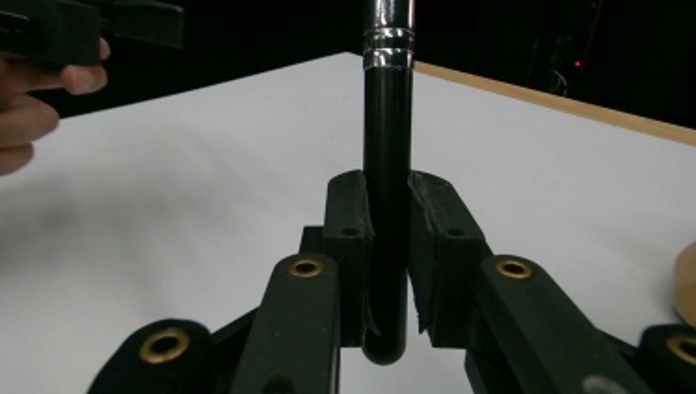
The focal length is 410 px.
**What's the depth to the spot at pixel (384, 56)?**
Roughly 82 mm.

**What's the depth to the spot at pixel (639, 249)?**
Roughly 233 mm.

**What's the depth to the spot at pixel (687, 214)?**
Roughly 261 mm.

